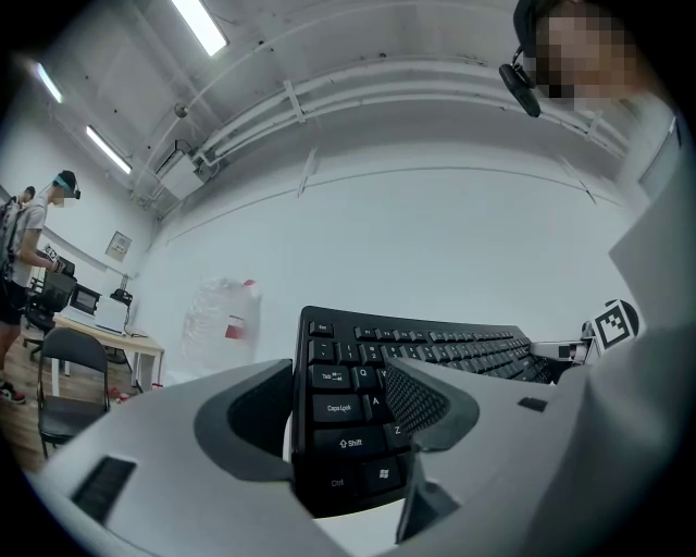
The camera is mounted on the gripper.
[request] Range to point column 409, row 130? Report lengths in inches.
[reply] about 48.0in
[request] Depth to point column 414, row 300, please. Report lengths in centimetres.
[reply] about 62.2cm
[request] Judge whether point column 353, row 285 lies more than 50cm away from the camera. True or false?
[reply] true
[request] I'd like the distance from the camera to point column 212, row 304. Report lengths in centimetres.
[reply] about 58.7cm
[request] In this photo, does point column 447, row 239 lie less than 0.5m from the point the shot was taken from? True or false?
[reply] false
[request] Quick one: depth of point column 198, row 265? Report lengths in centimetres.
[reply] about 117.9cm
